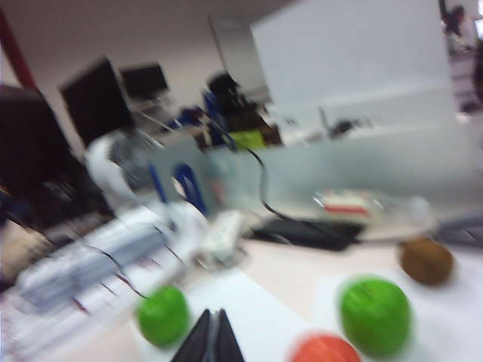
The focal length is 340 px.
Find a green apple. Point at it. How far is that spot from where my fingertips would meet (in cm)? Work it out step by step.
Where the fingertips would meet: pixel (213, 313), depth ≈ 9.6 cm
Green apple: pixel (164, 315), depth ≈ 48.9 cm
Forward = object depth - fingertip depth = 48.9 - 9.6 = 39.3 cm
Right of the fingertips ≈ -10.7 cm
Down from the fingertips ≈ 15.6 cm
Distance = √(forward² + right² + down²) = √(39.3² + (-10.7)² + 15.6²) = 43.6 cm
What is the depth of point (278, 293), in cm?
54.5
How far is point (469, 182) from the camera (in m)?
0.55
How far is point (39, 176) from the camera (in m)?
1.17
